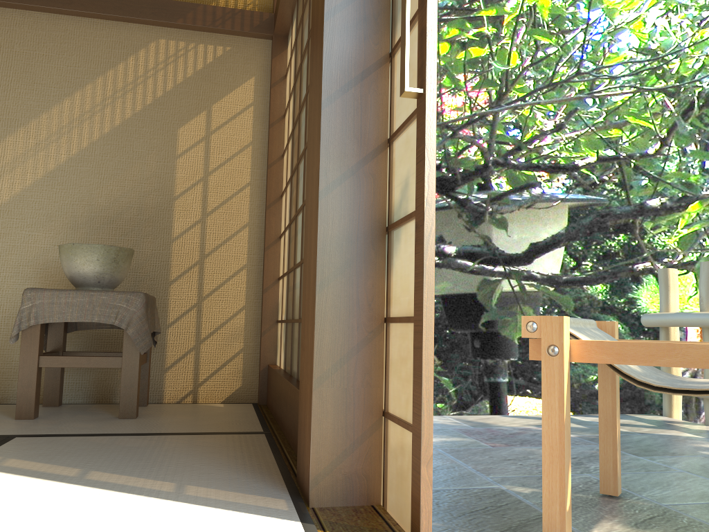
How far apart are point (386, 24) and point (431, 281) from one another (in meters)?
0.81

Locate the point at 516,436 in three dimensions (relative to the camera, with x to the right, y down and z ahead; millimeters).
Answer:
(859, 907, 3263)

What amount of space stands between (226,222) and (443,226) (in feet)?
16.3

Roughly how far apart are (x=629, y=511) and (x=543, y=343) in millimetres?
739

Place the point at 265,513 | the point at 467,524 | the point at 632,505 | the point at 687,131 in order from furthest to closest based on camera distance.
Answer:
the point at 687,131
the point at 632,505
the point at 467,524
the point at 265,513

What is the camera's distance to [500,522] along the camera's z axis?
180 centimetres

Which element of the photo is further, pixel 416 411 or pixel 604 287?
pixel 604 287

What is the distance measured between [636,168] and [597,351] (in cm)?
611

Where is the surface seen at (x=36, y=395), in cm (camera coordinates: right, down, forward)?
(-144, 59, 279)

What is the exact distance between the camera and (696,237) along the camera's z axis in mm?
6528

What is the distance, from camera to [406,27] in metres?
1.41

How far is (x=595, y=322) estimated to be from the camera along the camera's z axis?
2102 millimetres

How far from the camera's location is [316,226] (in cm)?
164

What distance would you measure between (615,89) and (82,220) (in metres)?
6.21

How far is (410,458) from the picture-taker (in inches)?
55.9

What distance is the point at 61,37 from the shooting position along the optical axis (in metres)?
3.57

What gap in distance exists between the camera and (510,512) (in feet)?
6.22

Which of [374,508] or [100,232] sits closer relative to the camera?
[374,508]

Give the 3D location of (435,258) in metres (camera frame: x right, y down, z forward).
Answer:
(1.09, -0.11, 8.22)

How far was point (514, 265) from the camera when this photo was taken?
771 centimetres

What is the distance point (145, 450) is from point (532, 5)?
7646mm

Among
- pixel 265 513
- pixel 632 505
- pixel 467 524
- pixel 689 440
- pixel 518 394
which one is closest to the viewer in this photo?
pixel 265 513

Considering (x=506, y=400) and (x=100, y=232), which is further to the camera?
(x=506, y=400)
